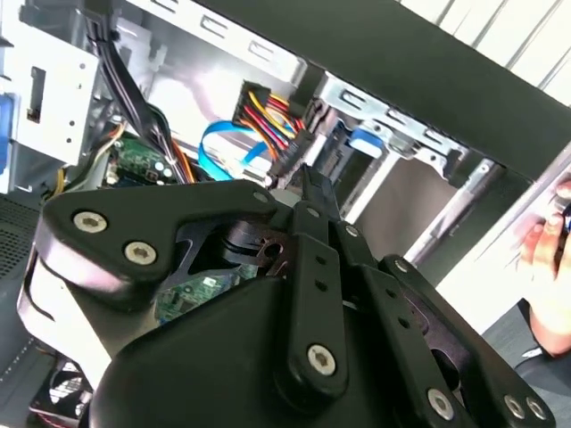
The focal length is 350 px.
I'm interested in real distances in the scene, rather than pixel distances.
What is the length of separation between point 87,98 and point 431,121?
16.5 centimetres

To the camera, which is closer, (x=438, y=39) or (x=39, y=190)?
(x=438, y=39)

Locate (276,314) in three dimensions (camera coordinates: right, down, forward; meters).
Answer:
(-0.002, 0.024, 0.081)

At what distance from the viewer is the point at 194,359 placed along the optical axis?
6.2cm

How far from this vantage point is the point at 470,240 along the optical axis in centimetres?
19.5

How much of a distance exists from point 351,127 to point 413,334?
0.405 feet

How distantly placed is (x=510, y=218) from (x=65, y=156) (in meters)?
0.424

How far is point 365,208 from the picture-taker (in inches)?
13.82

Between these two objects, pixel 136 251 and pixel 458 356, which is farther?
pixel 458 356

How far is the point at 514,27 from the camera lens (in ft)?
0.975

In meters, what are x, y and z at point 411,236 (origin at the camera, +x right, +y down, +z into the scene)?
(0.090, 0.018, 0.251)

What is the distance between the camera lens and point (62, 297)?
7.0 centimetres

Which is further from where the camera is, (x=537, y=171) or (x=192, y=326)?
(x=537, y=171)

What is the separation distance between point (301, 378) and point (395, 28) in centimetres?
14.1

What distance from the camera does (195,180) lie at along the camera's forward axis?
11.67 inches

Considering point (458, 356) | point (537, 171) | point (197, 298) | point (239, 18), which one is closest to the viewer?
point (458, 356)

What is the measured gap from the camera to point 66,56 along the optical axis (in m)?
0.161

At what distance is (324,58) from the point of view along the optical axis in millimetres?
151

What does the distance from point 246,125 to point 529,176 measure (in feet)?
0.478

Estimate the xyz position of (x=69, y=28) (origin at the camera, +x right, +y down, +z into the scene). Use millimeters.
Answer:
(-115, -98, 186)

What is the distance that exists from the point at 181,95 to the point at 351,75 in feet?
0.725

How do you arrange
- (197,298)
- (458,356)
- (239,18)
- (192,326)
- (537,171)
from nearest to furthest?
(192,326) → (458,356) → (239,18) → (537,171) → (197,298)

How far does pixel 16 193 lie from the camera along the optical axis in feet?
1.131
